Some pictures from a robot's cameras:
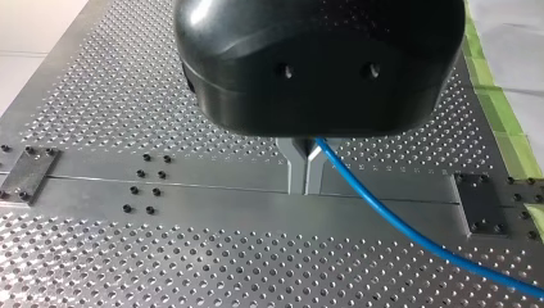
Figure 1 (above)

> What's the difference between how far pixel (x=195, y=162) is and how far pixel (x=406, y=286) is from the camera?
11.6 centimeters
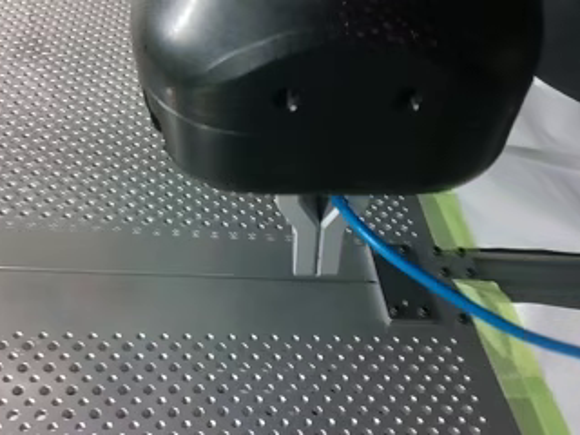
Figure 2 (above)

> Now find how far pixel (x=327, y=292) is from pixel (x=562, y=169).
46.1 centimeters
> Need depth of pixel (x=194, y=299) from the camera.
51.8 centimeters
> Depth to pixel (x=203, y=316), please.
50.7 centimeters
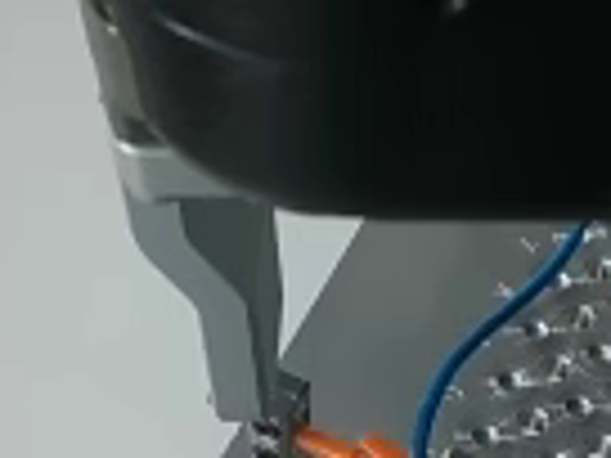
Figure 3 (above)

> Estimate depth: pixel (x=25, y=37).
48.5 centimeters
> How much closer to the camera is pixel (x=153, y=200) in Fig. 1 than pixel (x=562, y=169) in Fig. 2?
28.3 centimeters
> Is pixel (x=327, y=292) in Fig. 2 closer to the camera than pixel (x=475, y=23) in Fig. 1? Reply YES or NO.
YES
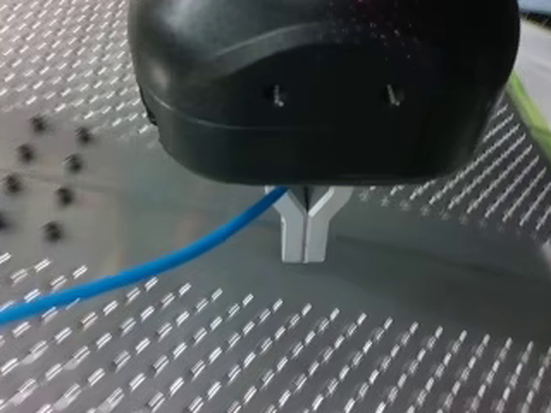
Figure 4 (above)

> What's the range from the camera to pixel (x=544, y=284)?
44.8 centimeters
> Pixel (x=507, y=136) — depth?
62.7 centimeters
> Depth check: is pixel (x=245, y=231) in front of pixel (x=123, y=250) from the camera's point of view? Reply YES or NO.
NO
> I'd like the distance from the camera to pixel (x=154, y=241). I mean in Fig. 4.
32.7 centimeters
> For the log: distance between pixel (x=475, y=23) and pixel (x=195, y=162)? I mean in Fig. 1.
68.1 centimeters
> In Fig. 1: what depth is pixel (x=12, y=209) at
51.4 centimeters
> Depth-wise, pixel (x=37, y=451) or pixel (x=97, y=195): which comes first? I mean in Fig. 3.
Pixel (x=37, y=451)
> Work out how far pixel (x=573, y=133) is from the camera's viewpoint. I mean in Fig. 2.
89.2 centimeters
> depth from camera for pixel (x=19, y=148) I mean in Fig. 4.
33.9 centimeters
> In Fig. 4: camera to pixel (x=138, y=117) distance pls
40.6 centimeters
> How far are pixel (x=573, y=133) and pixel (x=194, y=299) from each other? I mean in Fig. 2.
68.9 centimeters
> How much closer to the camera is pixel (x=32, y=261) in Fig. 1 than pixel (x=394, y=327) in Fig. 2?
7.5 centimeters
